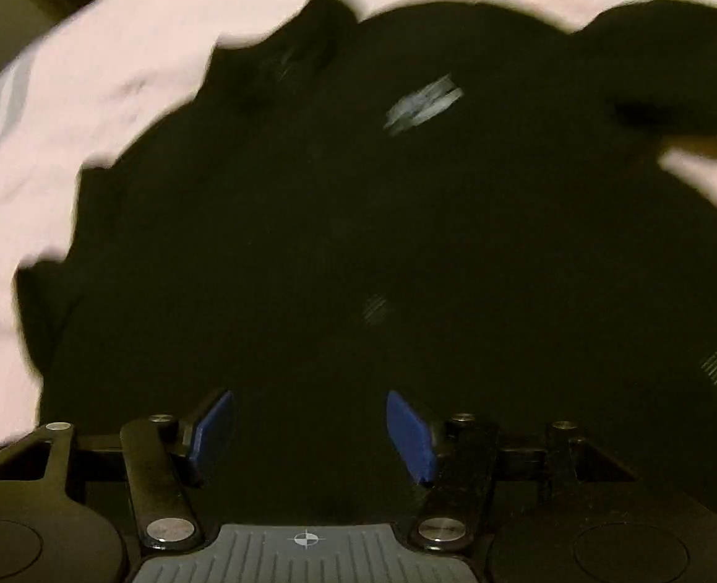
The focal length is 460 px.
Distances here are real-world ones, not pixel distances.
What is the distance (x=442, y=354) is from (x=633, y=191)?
0.153 meters

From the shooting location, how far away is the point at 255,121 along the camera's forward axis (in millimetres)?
369

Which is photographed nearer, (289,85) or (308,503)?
(308,503)

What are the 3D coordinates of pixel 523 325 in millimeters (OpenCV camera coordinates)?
(85, 18, 225)

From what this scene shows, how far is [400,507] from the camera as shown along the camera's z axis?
0.665 feet

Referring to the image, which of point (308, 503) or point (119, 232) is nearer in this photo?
point (308, 503)

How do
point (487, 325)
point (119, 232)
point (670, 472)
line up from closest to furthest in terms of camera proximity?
point (670, 472)
point (487, 325)
point (119, 232)

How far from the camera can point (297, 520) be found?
213 millimetres

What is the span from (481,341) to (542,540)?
0.586ft

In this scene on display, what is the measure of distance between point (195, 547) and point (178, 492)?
0.046 feet

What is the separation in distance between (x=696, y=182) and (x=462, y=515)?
28.2 cm

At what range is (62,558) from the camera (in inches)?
1.69

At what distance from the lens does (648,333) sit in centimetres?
20.0

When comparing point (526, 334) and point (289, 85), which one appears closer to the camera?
point (526, 334)

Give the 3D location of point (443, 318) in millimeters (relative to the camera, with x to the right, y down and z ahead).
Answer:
(45, 14, 241)

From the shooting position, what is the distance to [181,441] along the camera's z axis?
8.8 centimetres

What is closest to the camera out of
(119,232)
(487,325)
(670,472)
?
(670,472)

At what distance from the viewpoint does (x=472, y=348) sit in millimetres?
229

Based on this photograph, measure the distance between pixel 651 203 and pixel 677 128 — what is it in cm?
7.3

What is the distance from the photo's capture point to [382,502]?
20.7cm

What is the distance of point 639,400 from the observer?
18.8cm

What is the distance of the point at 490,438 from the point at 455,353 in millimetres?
144

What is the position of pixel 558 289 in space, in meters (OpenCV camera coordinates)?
(0.106, -0.001, 0.227)
